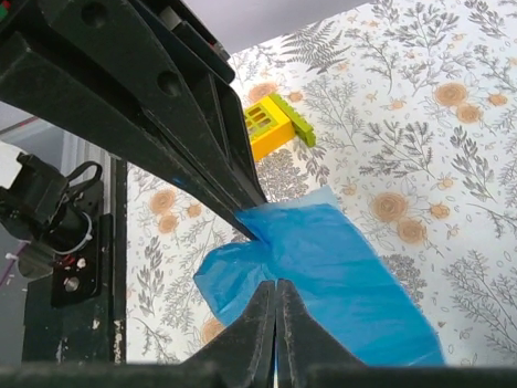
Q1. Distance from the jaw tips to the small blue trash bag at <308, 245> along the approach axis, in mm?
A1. roughly 35 millimeters

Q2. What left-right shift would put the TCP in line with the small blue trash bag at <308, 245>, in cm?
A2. right 1.3 centimeters

